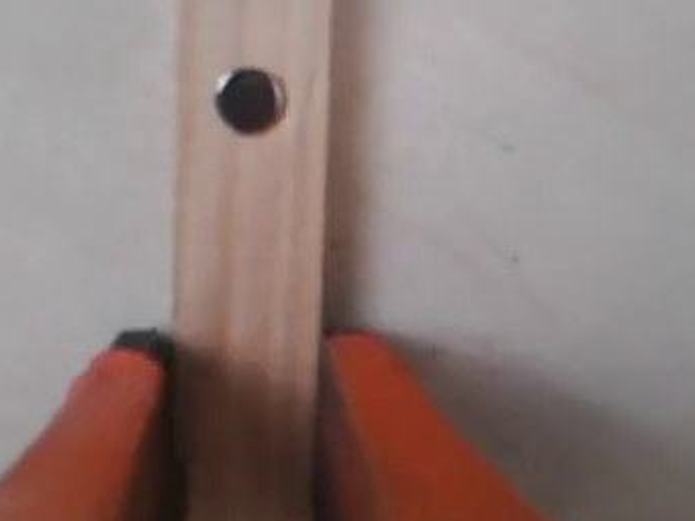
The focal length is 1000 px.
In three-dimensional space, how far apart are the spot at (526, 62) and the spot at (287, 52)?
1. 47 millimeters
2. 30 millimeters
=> 2
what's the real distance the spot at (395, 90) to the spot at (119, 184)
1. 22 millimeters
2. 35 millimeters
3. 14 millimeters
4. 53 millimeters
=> 2
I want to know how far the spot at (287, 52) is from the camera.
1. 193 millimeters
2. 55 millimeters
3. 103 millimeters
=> 3
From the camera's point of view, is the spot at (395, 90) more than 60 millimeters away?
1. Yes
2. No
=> 1
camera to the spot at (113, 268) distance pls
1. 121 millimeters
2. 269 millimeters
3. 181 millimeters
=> 1
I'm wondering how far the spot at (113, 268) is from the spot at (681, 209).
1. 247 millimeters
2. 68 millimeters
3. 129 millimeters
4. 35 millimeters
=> 2
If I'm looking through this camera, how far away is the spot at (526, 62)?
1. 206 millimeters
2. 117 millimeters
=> 2
